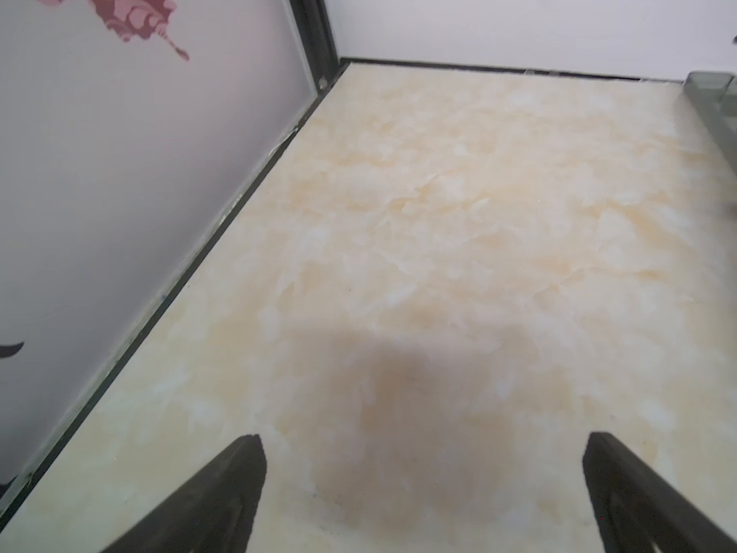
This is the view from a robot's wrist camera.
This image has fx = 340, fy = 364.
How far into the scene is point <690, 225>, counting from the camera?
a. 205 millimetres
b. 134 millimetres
a. 205 millimetres
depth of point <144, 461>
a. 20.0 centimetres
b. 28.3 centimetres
a. 20.0 centimetres
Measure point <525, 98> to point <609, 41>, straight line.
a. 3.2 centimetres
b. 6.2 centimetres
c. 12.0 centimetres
c. 12.0 centimetres
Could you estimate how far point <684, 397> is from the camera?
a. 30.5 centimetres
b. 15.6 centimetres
b. 15.6 centimetres
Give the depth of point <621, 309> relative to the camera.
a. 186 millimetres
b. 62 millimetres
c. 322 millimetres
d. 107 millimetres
a. 186 millimetres
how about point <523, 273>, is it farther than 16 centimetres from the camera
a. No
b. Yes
b. Yes
